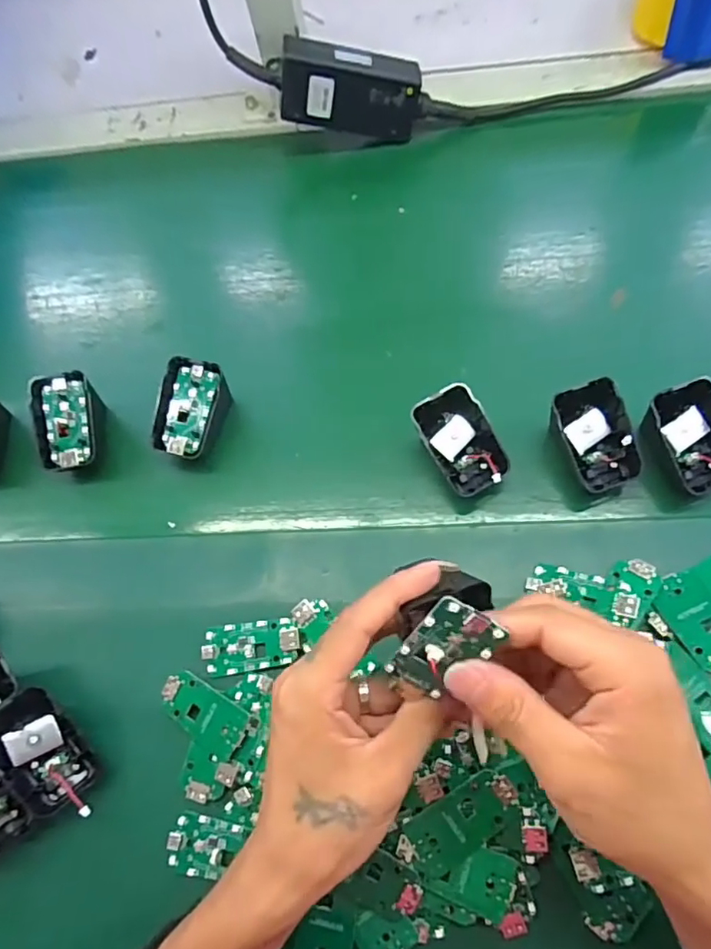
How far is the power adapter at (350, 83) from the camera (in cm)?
48.2
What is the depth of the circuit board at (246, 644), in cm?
36.2
